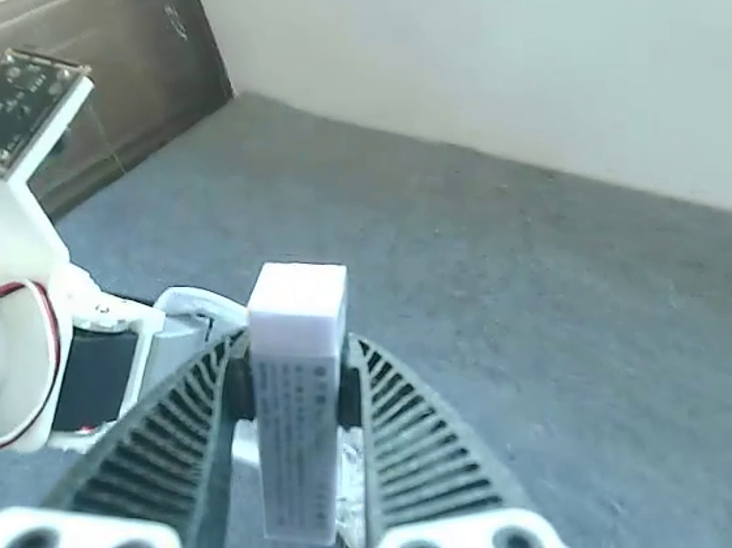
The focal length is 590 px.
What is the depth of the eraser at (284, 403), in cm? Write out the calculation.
Physical size ≈ 1.7 cm
Opposite edges: (255, 402), (338, 405)
Size in the image = sqrt((338 - 255)^2 + (405 - 402)^2) = 83 px
Distance = focal length * physical size / size in the image = 590 * 1.7 / 83 = 12.1 cm
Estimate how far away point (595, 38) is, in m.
0.463
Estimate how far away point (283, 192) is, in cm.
63.4
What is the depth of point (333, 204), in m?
0.601
